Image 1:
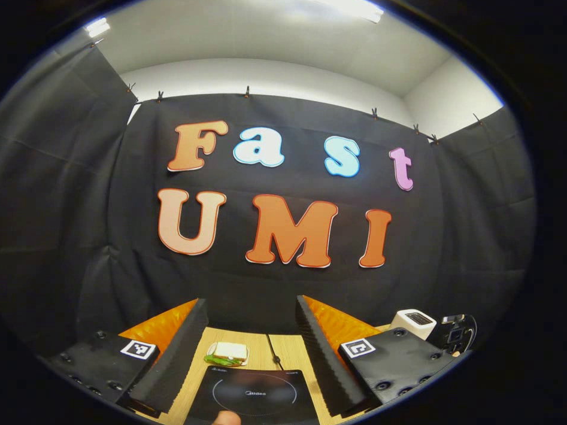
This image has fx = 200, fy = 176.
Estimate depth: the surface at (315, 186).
About 67.5 cm.
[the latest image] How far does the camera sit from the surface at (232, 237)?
About 62.9 cm.
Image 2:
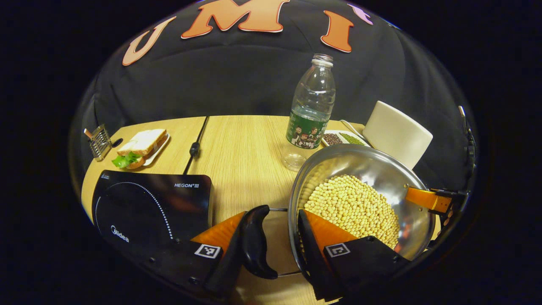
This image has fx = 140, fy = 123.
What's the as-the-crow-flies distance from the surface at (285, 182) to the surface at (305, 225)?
About 10.6 cm.
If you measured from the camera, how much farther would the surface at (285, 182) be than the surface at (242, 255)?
About 13.5 cm.
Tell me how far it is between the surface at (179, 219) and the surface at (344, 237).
About 15.5 cm.
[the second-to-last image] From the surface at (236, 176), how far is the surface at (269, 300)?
About 53.1 cm.
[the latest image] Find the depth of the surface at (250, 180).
About 20.1 cm.
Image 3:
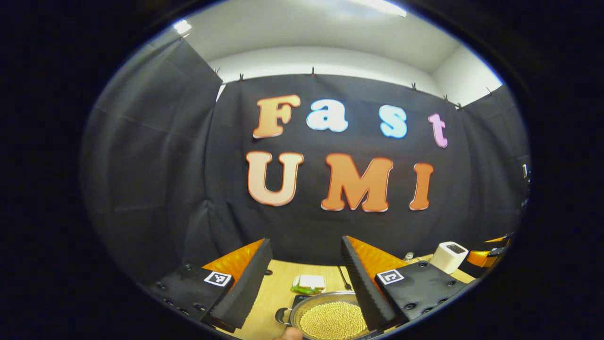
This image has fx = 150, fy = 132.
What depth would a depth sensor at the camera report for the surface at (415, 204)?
About 49.5 cm.
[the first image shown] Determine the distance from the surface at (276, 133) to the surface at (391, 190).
About 53.5 cm.
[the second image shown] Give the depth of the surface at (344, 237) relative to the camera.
About 7.4 cm.
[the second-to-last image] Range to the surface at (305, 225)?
About 10.2 cm.
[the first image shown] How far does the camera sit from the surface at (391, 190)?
About 71.5 cm.
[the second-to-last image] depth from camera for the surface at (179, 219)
About 10.2 cm.
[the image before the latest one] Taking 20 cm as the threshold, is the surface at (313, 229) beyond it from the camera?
No.
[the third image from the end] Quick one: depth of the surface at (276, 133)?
About 67.4 cm.
